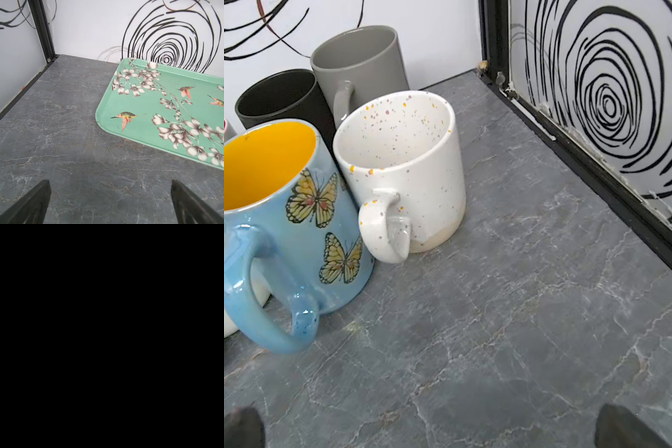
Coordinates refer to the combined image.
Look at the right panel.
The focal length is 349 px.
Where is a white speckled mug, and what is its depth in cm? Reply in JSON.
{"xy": [400, 168], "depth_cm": 21.8}
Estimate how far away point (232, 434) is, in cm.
8.2
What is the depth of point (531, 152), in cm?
34.6
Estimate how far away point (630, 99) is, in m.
0.312
